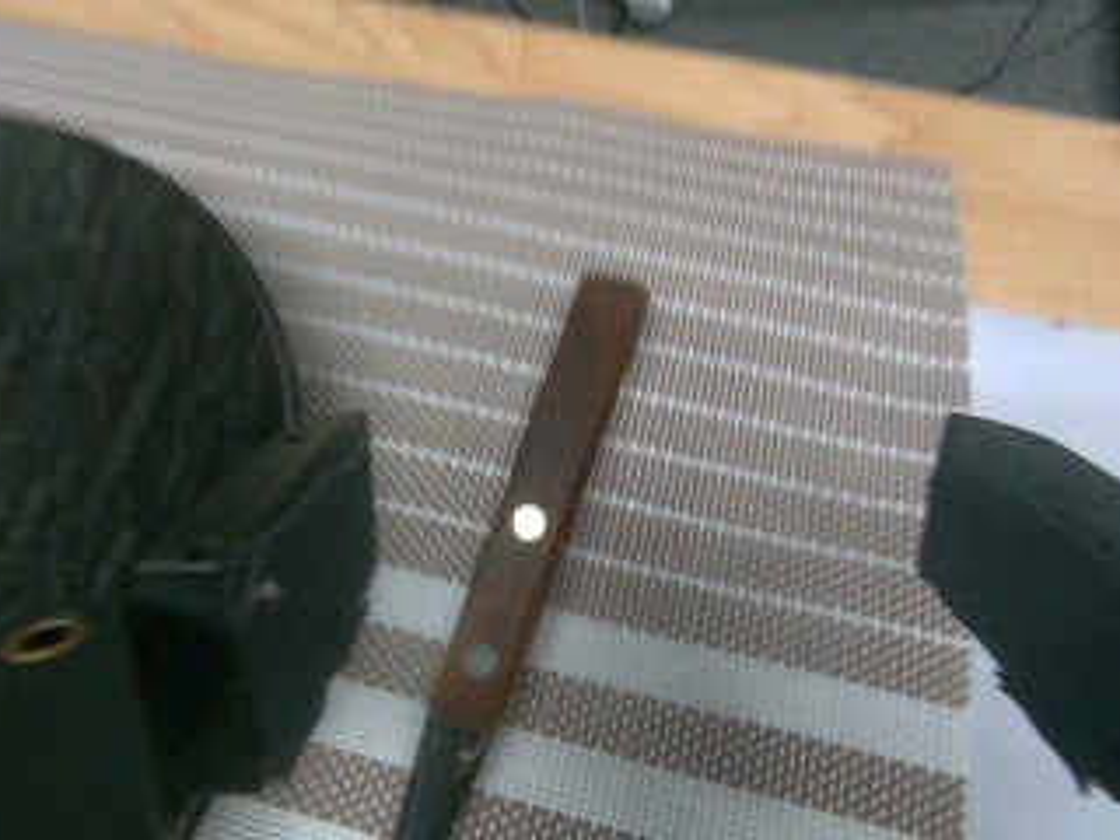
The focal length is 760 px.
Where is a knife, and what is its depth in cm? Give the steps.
Position in the image: (540, 498)
Endpoints: (485, 550), (551, 573)
Span in pixels = √((551 − 485)² + (573 − 550)²) = 70 px
Physical span ≈ 1.3 cm
Distance from the camera = focal length × physical span ÷ span in pixels = 760 × 1.3 ÷ 70 = 14.1 cm
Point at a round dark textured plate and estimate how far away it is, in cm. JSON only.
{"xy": [61, 379], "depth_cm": 15.4}
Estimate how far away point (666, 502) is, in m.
0.157
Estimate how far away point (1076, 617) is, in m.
0.070
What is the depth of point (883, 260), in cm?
19.0
